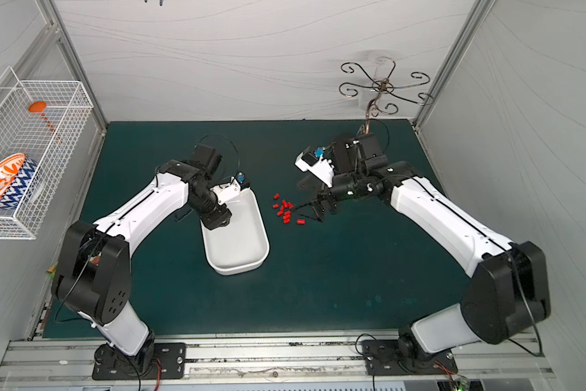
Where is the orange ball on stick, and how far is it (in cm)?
(37, 107), 81.2 cm
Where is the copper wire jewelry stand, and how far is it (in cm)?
(383, 90), 87.9 cm
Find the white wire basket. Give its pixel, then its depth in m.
(0, 177), 0.662 m
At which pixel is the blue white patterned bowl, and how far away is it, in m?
(21, 190), 0.597 m
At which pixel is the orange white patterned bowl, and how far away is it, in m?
(6, 187), 0.583 m
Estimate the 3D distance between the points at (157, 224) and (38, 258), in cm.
55.7
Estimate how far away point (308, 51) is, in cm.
101.8
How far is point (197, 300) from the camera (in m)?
0.842
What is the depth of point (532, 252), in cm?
44.7
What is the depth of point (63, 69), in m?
1.024
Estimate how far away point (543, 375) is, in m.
0.743
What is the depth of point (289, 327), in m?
0.796
